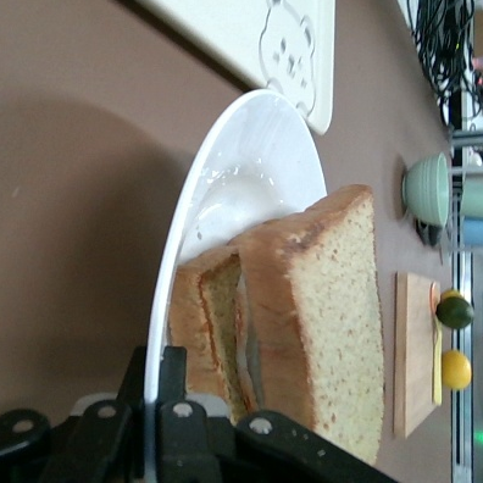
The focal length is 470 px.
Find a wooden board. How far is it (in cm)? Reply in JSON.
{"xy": [415, 337], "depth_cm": 75.2}
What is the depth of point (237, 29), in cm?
32.8
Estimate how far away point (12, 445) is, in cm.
10.3
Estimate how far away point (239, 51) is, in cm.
32.9
